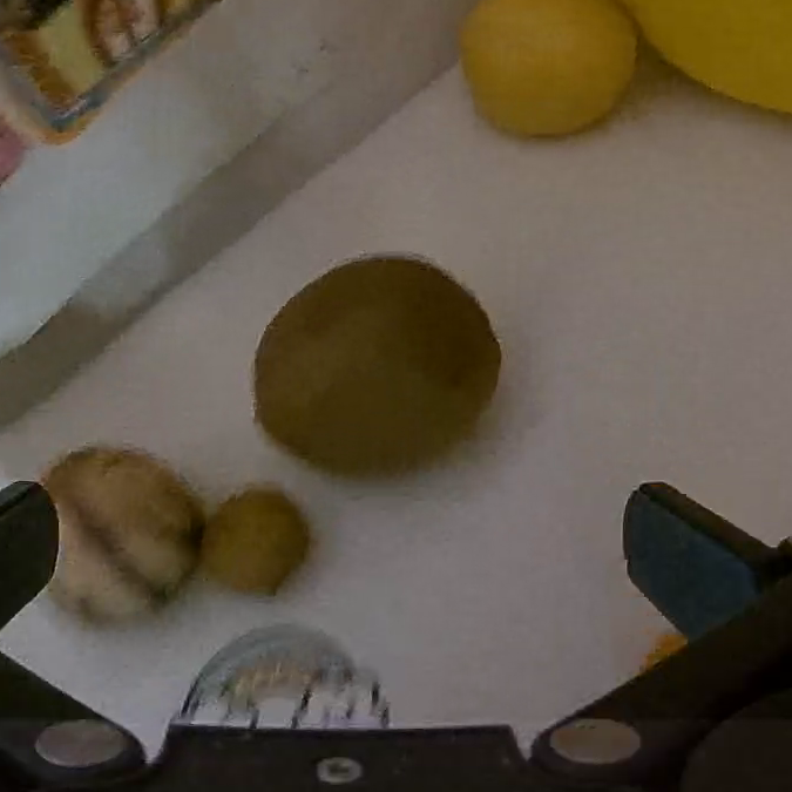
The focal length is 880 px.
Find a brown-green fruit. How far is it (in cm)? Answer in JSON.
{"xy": [378, 369], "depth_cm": 21.6}
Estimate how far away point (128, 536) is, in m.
0.212
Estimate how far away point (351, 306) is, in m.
0.223
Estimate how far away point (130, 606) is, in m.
0.213
